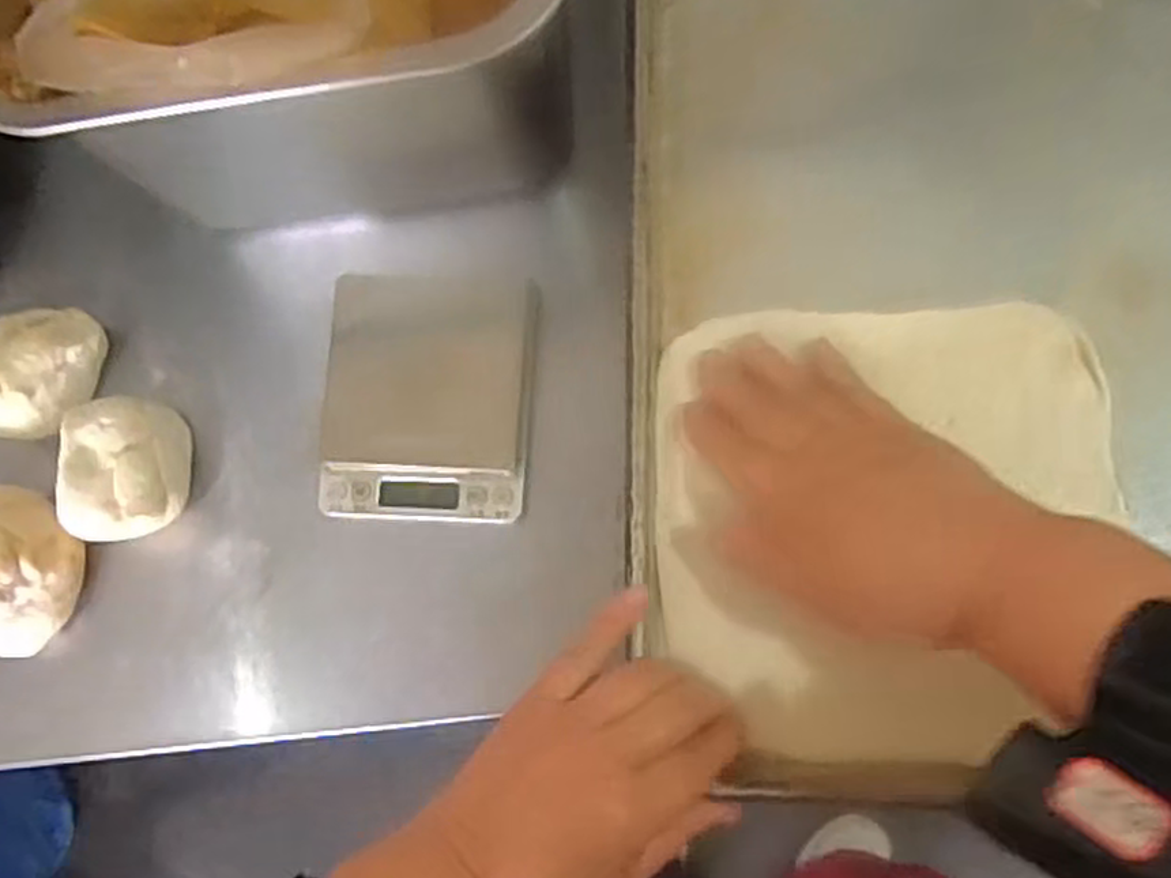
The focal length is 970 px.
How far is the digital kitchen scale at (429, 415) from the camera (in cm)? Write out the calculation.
Edge pixels: (427, 276), (427, 521)
Actual size: about 12.4 cm
Apparent size = 521 - 276 = 245 px
Distance = focal length * actual size / apparent size = 970 * 12.4 / 245 = 49.1 cm
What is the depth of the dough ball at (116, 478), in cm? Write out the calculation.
Edge pixels: (124, 395), (124, 541)
Actual size: about 7.5 cm
Apparent size = 541 - 395 = 146 px
Distance = focal length * actual size / apparent size = 970 * 7.5 / 146 = 49.8 cm
